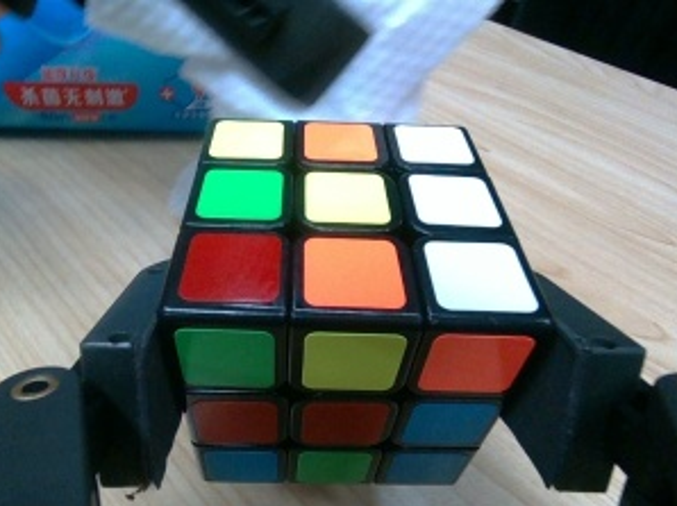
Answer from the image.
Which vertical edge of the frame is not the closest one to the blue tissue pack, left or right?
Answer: right
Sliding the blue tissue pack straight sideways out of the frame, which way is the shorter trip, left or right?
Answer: left
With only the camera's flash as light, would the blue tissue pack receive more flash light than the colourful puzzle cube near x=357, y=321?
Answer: no
